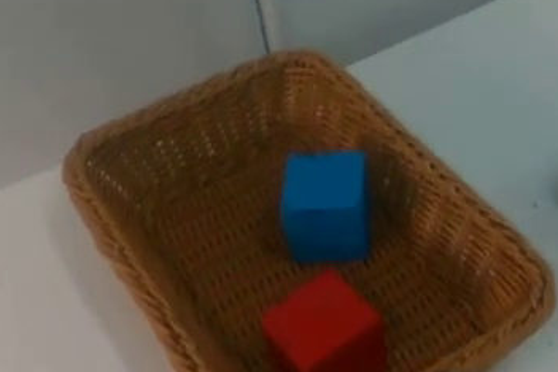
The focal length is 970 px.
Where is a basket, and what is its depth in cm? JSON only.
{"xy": [132, 250], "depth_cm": 56.8}
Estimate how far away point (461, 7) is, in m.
0.855
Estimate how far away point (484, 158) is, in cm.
69.4
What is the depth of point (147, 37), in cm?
69.9
